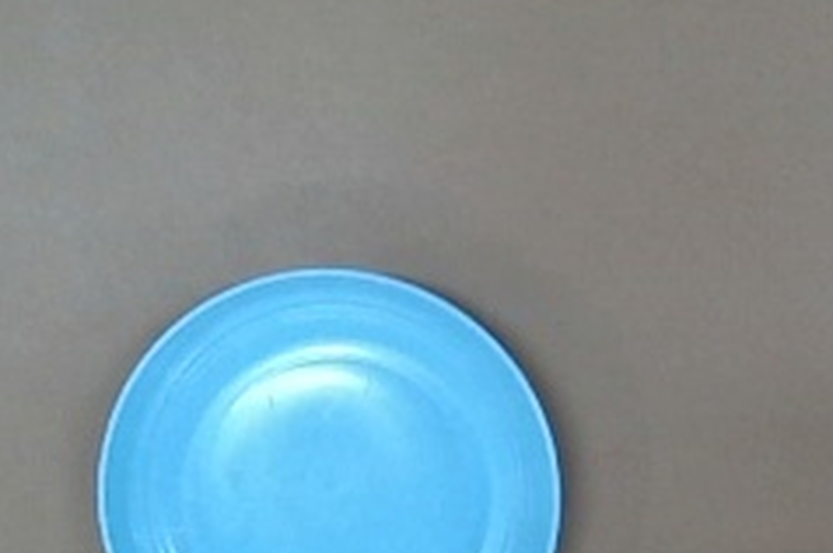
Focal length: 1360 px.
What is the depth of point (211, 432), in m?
0.60
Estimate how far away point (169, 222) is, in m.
0.60
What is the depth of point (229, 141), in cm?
59.3
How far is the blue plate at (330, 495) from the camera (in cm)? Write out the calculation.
Real size ~ 20.0 cm
Edge pixels: (96, 497), (561, 497)
Size in the image = 561 - 96 = 465 px
Distance = focal length * real size / size in the image = 1360 * 20.0 / 465 = 58.5 cm
